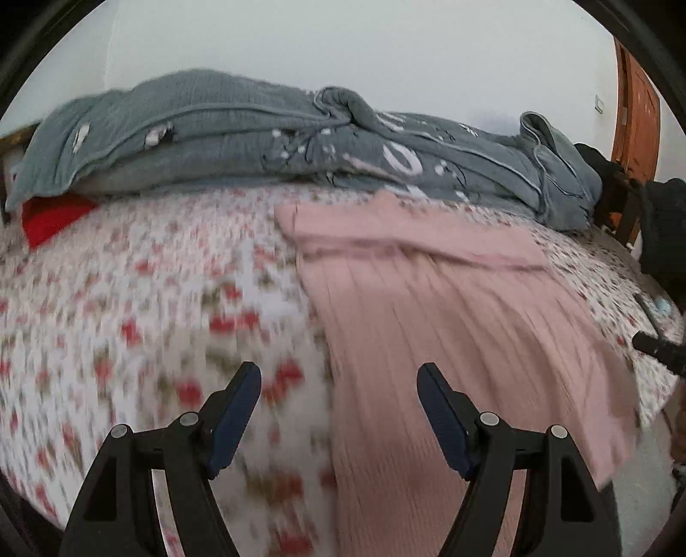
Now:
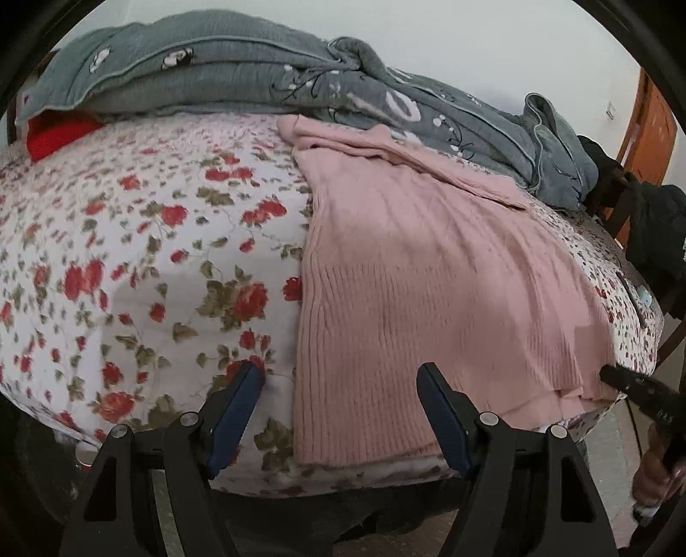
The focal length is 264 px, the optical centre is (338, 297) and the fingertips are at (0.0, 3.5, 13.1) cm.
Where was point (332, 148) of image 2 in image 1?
[340, 255]
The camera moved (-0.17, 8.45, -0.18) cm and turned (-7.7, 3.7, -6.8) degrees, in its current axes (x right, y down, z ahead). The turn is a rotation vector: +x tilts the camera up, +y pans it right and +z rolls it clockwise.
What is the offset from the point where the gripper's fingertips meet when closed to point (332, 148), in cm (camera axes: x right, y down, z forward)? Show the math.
Same point in image 1: (340, 255)
Lens distortion: too large to triangulate
Estimated depth ≈ 26.2 cm
Right of the camera ≈ -0.7 cm
Down from the camera ≈ -16.7 cm
Offset = (right, down, depth) − fingertips = (-0.7, -16.7, 26.2) − (0.0, 3.5, 13.1) = (-0.7, -20.2, 13.1) cm
Between the fingers? no
